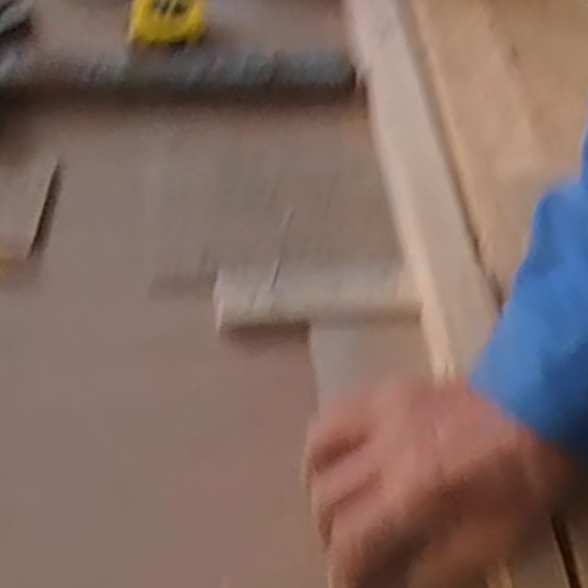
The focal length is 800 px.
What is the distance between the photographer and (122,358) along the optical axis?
0.491m

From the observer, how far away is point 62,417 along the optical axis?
47.3 cm

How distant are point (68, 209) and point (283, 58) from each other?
0.203 meters

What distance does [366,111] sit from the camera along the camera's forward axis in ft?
1.938

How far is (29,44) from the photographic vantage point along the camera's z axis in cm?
56.1

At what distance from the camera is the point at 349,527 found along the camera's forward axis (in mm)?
399

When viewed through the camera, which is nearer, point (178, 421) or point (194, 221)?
point (178, 421)

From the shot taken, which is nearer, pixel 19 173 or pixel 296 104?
pixel 19 173

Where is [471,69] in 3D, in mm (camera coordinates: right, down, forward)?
(130, -165, 591)

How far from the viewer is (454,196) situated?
54.7 centimetres

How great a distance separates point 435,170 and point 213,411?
224 millimetres

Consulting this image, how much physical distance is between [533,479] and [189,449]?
19.1cm

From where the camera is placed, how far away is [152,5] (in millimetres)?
593

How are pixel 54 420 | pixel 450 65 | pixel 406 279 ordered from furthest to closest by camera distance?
pixel 450 65 > pixel 406 279 > pixel 54 420

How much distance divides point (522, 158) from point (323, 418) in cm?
24.7

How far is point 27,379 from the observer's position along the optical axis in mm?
478

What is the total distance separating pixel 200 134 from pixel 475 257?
211mm

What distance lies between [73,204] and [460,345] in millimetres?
262

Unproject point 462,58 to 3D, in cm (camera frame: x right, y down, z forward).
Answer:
(12.5, -17.5, 59.4)

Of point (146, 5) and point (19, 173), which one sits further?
point (146, 5)

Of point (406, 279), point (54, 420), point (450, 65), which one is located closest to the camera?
point (54, 420)

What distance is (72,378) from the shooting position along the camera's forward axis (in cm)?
48.2

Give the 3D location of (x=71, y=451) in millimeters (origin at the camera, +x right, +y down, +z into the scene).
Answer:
(-129, 91, 464)
